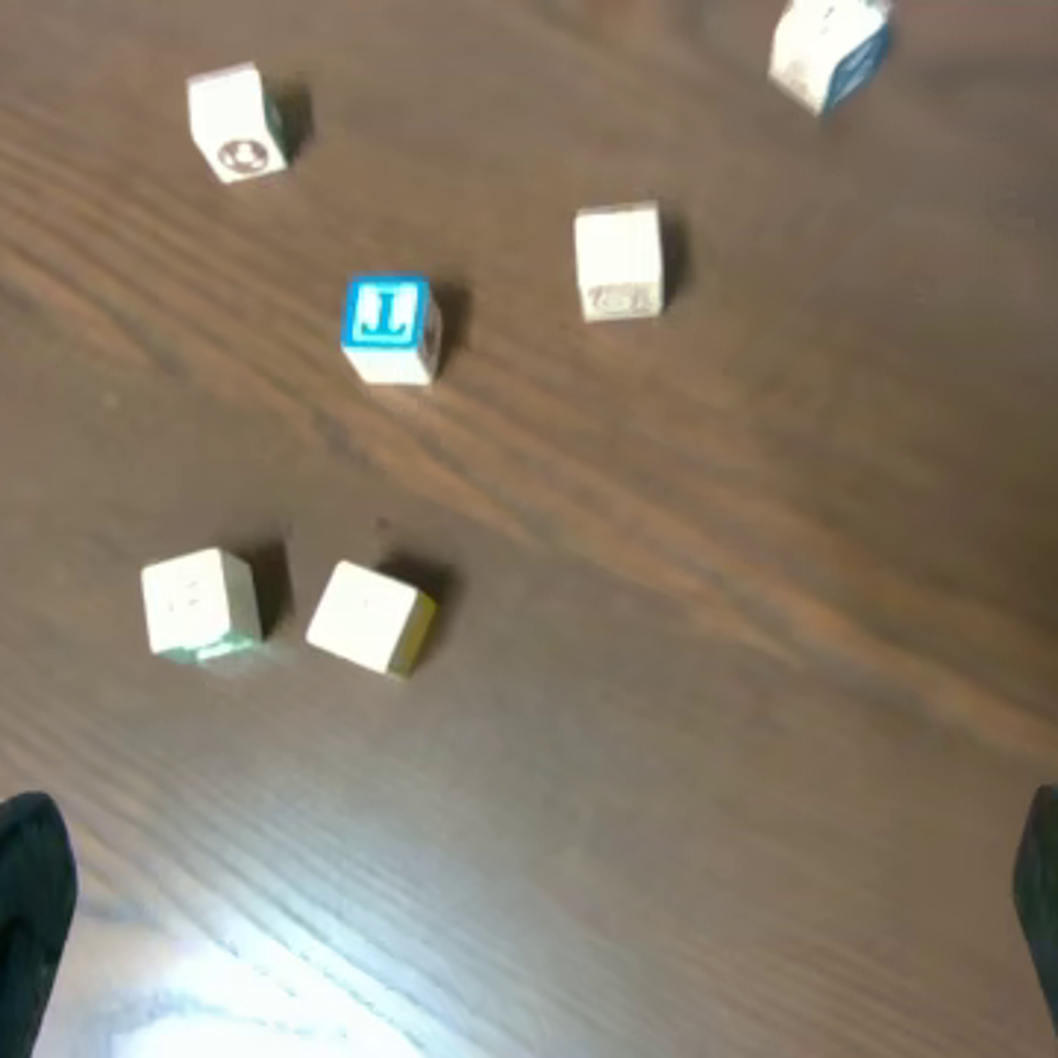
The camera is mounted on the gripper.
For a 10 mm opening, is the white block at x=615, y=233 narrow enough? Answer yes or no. No
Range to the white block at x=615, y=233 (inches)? The white block at x=615, y=233 sits about 13.7 in away.
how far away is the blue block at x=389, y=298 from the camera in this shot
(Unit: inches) Maybe 13.8 in.
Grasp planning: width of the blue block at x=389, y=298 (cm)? Something like 3.2 cm.
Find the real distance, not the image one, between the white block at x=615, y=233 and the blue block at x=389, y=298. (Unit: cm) That's roughly 8.6 cm.
